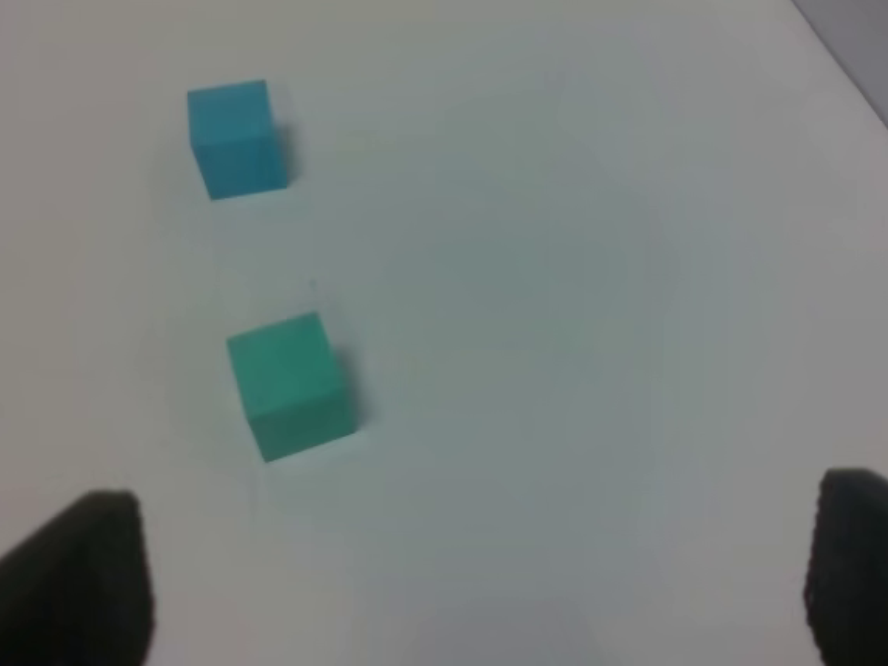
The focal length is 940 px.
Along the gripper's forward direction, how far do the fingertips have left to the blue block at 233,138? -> Looks like 0.329 m.
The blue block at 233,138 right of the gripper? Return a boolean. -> False
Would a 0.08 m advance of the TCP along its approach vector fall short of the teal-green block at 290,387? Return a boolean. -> True
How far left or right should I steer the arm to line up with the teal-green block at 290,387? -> About 0.051 m left, I think.
